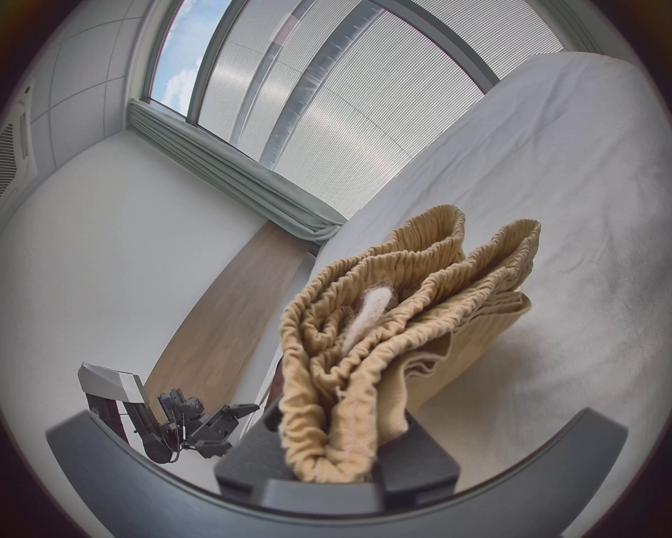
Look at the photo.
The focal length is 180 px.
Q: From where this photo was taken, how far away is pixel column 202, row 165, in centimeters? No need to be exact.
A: 110
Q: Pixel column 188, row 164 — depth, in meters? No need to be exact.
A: 1.13
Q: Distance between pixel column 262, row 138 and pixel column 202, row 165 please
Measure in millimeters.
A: 533
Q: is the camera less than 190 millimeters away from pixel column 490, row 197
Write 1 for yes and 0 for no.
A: 0
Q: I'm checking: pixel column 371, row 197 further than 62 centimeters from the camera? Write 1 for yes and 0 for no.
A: 1
